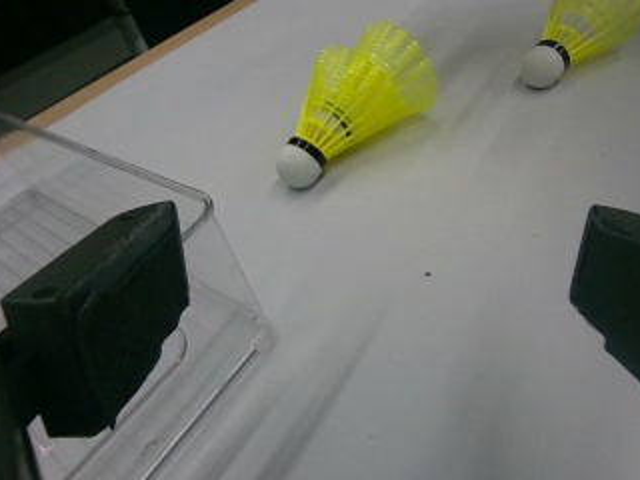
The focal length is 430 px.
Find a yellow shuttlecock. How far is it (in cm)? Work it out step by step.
Pixel: (373, 81)
Edges: (316, 59), (367, 138)
Size in pixels = sqrt((367 - 316)**2 + (138 - 59)**2) = 94 px
Real size ~ 5.8 cm
Distance from the camera = focal length * real size / size in pixels = 430 * 5.8 / 94 = 26.5 cm
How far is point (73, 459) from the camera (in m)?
0.17
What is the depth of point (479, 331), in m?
0.18
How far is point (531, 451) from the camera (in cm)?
14.3
